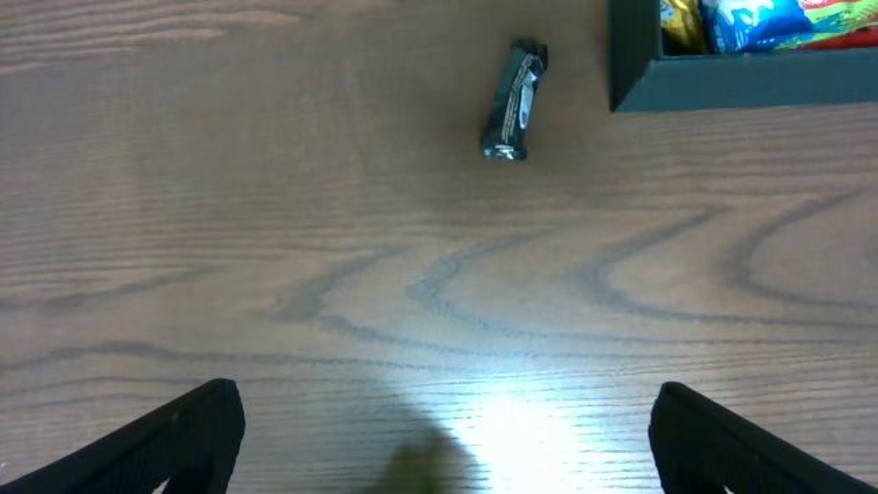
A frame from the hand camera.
Getting the Oreo packet near (526,67) to the yellow packet near (683,26) means moving it which way on screen, right or left?
=> right
Which vertical image direction should the gripper follow to keep its distance from the yellow packet near (683,26)?
=> down
